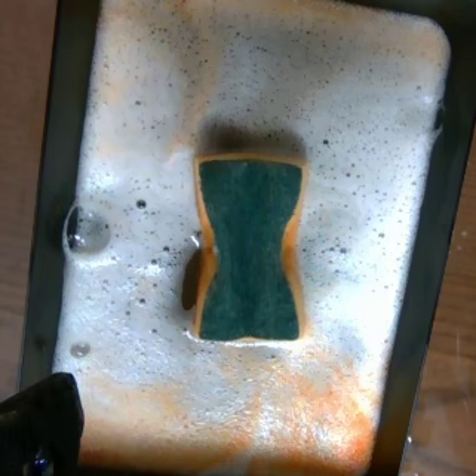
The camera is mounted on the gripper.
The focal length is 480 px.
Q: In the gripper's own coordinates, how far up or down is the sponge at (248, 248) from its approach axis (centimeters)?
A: Move the gripper 3.5 centimeters down.
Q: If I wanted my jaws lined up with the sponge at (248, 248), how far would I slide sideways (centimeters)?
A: Just about 2.1 centimeters left.
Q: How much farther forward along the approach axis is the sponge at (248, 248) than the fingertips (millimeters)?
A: 129 millimeters more.
